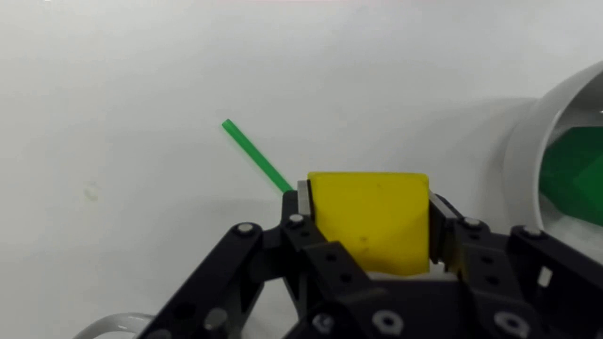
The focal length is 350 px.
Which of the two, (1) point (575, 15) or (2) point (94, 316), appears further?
(2) point (94, 316)

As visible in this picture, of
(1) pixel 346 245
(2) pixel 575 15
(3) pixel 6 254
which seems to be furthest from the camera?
(3) pixel 6 254

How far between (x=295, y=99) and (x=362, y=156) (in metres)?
0.07

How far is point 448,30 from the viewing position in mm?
263

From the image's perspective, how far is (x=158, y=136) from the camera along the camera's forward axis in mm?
281

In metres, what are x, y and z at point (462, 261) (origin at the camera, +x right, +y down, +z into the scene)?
(0.048, 0.027, 0.105)

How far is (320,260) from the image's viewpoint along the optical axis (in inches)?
3.87

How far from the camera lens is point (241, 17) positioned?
267mm

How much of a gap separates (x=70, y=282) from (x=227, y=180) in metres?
0.17

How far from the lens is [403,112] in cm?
27.2

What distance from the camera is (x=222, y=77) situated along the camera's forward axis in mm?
273

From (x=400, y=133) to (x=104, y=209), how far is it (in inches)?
9.89

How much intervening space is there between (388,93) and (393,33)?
0.04m

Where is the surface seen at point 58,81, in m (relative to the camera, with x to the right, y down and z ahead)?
(-0.197, -0.072, 0.278)

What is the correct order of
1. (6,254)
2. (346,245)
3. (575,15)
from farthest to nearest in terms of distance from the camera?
(6,254)
(575,15)
(346,245)

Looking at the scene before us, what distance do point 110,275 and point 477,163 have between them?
31.9 centimetres

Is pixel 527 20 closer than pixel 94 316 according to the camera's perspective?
Yes

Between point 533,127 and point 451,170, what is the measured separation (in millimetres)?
79

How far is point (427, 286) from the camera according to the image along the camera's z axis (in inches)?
3.89

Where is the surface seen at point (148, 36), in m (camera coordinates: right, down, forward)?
(-0.121, -0.106, 0.271)

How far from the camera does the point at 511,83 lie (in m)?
0.27

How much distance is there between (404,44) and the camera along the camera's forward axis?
0.27 meters
